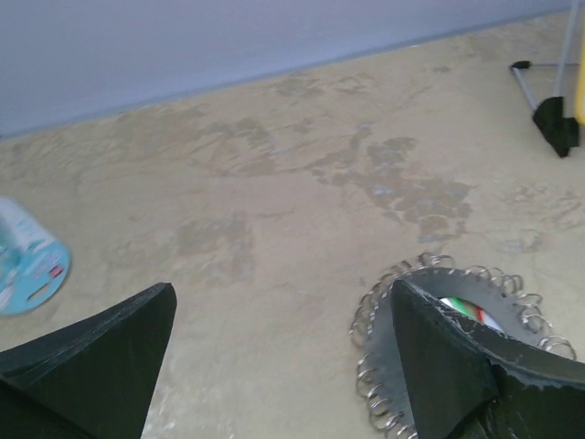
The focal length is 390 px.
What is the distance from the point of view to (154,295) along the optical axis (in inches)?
4.90

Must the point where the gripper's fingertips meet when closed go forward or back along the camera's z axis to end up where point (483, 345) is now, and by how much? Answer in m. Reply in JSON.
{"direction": "back", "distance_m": 0.065}

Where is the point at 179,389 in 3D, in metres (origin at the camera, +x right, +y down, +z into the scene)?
(-0.085, 0.128, 0.297)

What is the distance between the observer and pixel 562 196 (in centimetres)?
37.9

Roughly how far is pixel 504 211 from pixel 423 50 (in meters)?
0.29

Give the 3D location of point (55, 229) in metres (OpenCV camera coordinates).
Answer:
(-0.240, 0.010, 0.401)

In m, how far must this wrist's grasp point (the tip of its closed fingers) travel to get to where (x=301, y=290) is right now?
0.19

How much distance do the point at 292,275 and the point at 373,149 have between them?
180mm

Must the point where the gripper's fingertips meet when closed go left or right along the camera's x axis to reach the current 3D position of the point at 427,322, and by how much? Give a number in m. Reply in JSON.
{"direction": "right", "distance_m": 0.040}

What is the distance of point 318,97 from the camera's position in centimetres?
50.3

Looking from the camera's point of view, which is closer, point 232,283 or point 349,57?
point 232,283

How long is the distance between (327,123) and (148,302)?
1.270ft

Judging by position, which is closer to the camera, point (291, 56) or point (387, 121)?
point (387, 121)

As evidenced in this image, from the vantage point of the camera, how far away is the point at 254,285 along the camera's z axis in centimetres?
34.6

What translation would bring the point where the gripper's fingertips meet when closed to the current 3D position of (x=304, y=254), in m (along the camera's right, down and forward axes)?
(0.015, 0.006, 0.213)

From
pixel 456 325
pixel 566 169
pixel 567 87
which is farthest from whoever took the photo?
pixel 567 87

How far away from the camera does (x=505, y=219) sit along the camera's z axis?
36.7 centimetres

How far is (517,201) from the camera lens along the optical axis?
37.9cm

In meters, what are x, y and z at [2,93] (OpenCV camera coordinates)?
(-0.365, -0.158, 0.501)

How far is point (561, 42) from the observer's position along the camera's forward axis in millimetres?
539

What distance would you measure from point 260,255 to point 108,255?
147 mm

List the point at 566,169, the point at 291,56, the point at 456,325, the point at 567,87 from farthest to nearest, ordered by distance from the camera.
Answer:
1. the point at 291,56
2. the point at 567,87
3. the point at 566,169
4. the point at 456,325

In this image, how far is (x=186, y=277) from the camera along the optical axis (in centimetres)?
35.5

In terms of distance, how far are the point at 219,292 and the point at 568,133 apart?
0.38 meters

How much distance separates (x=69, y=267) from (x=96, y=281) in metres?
0.03

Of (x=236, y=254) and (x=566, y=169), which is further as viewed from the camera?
(x=566, y=169)

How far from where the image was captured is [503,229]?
361 mm
